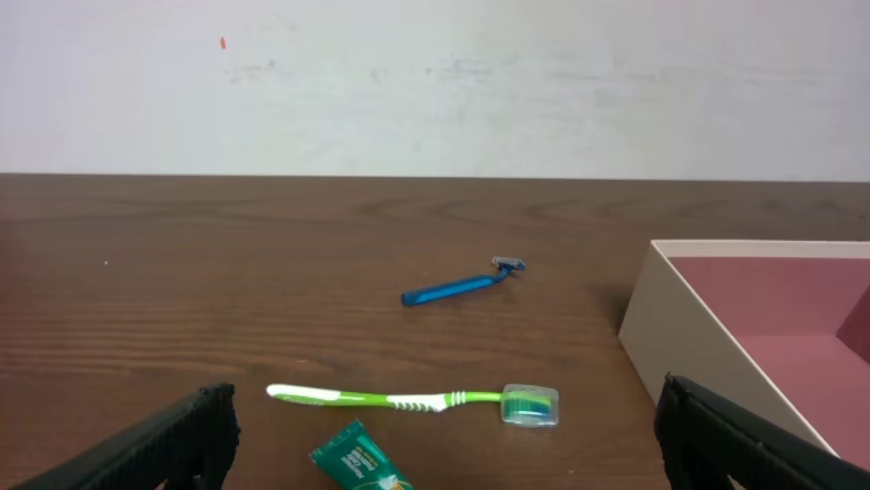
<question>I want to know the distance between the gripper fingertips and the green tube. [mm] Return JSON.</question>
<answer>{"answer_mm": 183}</answer>
